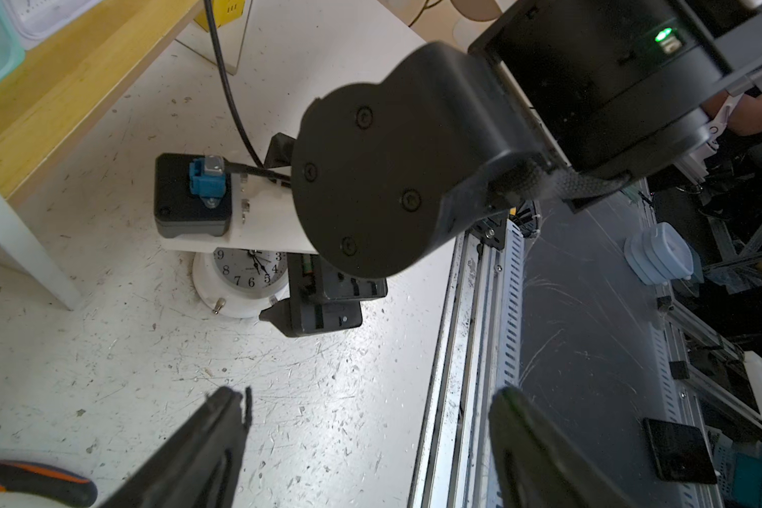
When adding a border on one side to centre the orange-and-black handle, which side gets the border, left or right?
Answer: left
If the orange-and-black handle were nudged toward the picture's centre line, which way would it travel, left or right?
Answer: right
